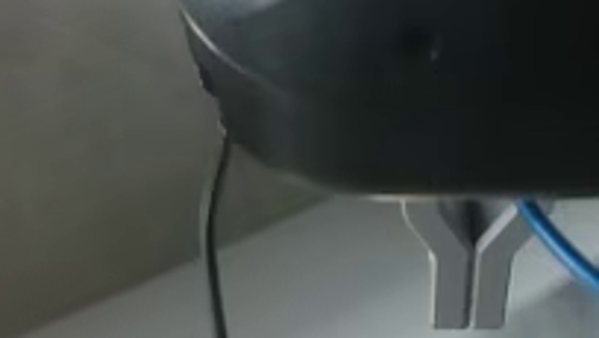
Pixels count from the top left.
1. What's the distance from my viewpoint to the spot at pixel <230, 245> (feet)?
8.7
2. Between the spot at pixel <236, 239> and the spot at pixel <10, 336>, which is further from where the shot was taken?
spot at pixel <236, 239>
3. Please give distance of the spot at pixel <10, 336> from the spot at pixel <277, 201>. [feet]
2.8
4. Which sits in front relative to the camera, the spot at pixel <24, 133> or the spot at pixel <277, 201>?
spot at pixel <24, 133>
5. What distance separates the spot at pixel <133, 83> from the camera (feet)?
8.0
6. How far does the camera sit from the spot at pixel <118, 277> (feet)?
8.0
